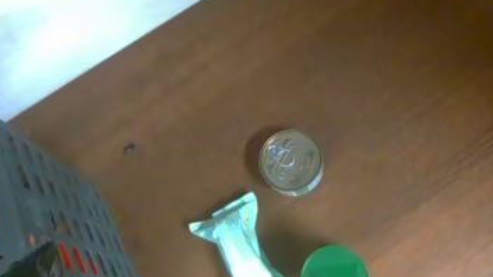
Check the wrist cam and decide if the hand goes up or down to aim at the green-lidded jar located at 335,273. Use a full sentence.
To aim directly at the green-lidded jar located at 335,273, the end effector must shift, in its own camera frame, down.
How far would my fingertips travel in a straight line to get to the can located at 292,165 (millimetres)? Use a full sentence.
The gap from the gripper tips to the can located at 292,165 is around 443 millimeters.
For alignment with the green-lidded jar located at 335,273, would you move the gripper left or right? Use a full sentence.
Relative to the gripper, the green-lidded jar located at 335,273 is on the right.
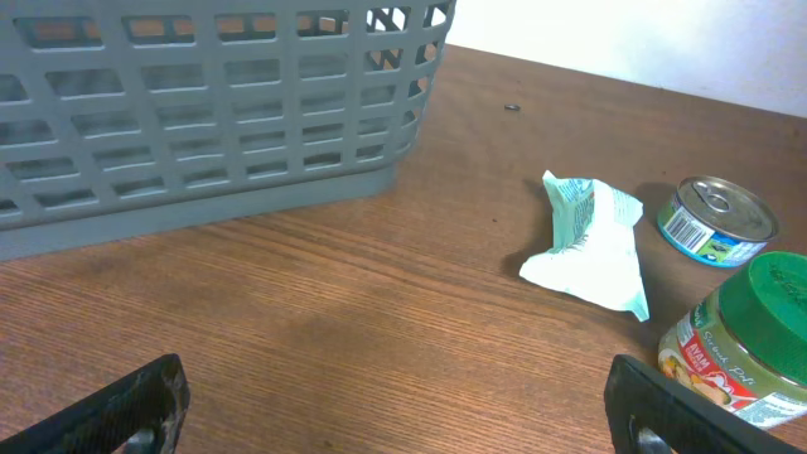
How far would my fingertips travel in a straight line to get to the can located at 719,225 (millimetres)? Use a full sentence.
The gap from the gripper tips to the can located at 719,225 is around 327 millimeters.
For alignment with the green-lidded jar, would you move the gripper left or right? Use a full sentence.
Relative to the gripper, the green-lidded jar is on the right.
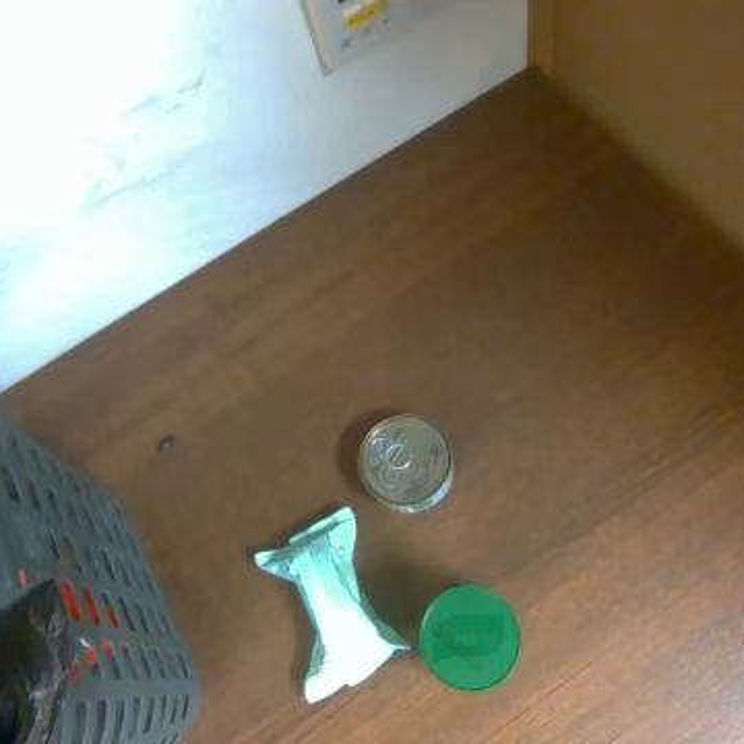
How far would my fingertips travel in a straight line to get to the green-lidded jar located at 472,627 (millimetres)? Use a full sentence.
The gap from the gripper tips to the green-lidded jar located at 472,627 is around 367 millimeters.
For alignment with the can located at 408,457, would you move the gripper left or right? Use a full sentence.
Relative to the gripper, the can located at 408,457 is on the left.
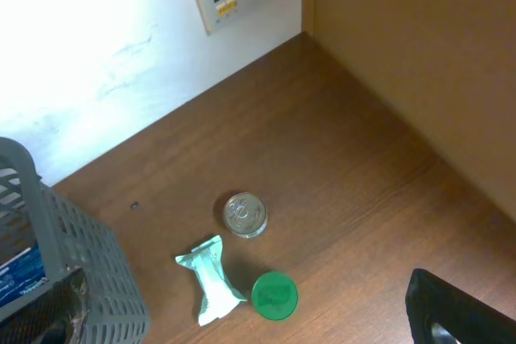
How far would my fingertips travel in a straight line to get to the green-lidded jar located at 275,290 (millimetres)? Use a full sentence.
The gap from the gripper tips to the green-lidded jar located at 275,290 is around 368 millimeters.
